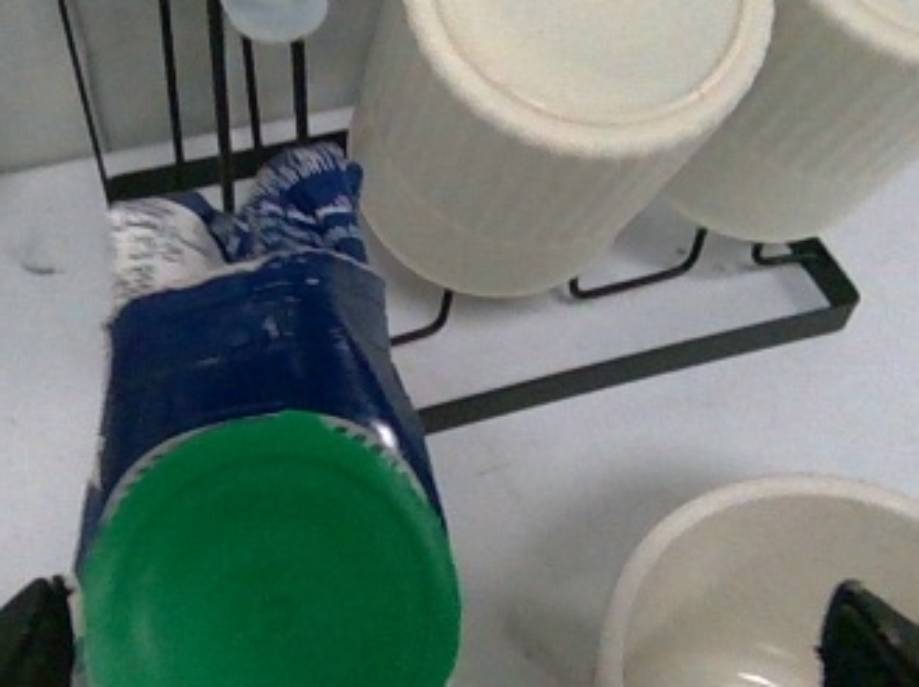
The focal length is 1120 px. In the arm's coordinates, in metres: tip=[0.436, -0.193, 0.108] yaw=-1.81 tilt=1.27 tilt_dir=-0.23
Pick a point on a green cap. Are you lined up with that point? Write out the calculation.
Green cap: at (269, 674)
Where the gripper would land, going straight down: (421, 590)
Offset right in the picture: about -0.013 m
Offset up in the picture: about -0.014 m
Picture right, in the arm's axes = (cos(yaw), sin(yaw)) = (cos(-1.81), sin(-1.81)) = (-0.237, -0.972)
Picture up, in the arm's axes = (-sin(yaw), cos(yaw)) = (0.972, -0.237)
Move = offset right * picture right + offset up * picture up = -0.013 * (-0.237, -0.972) + (-0.014) * (0.972, -0.237) = (-0.011, 0.016) m
New position = tip + move = (0.436, -0.193) + (-0.011, 0.016) = (0.425, -0.177) m
Distance to move = sqrt((-0.011)^2 + 0.016^2) = 0.019 m
Lined up (within 0.02 m)? 0.019 < 0.02, so yes
